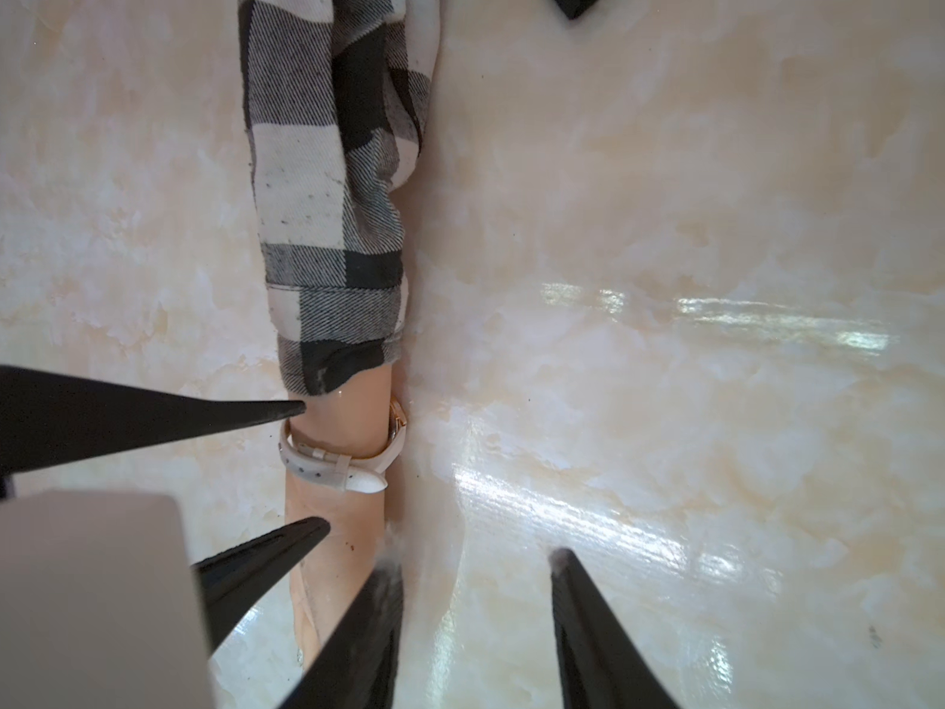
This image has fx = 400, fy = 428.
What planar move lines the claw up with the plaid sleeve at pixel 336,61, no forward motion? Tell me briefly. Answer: Just 4.8 centimeters to the left and 11.1 centimeters up.
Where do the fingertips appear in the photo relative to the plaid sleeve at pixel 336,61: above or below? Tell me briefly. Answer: In the photo, the fingertips are below the plaid sleeve at pixel 336,61.
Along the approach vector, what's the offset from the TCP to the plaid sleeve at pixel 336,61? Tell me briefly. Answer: About 10.8 centimeters, forward only.
